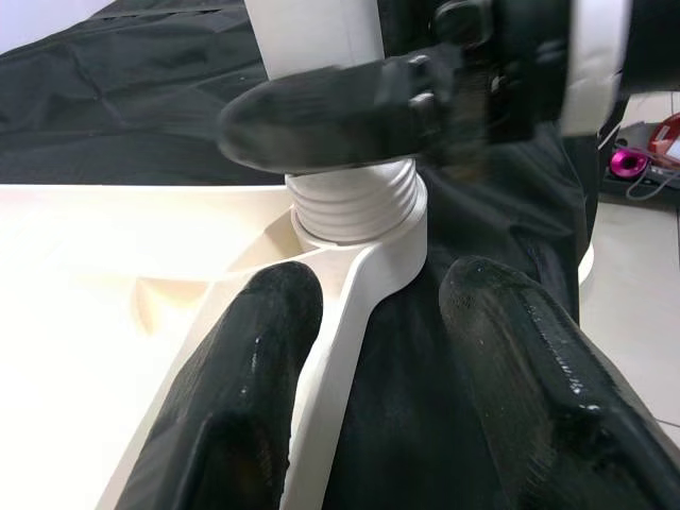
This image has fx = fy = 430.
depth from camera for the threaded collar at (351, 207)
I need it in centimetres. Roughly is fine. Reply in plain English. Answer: The camera is separated from the threaded collar at (351, 207) by 16 centimetres.
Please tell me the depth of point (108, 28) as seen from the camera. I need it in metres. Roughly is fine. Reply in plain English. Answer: Relative to the camera, point (108, 28) sits at a depth of 0.47 metres.
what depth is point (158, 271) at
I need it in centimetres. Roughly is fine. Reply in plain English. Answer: The camera is separated from point (158, 271) by 20 centimetres.
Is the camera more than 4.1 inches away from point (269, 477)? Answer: No
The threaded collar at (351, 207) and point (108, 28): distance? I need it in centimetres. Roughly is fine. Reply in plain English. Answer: The 3D distance between the threaded collar at (351, 207) and point (108, 28) comes to 47 centimetres.
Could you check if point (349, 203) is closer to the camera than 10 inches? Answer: Yes
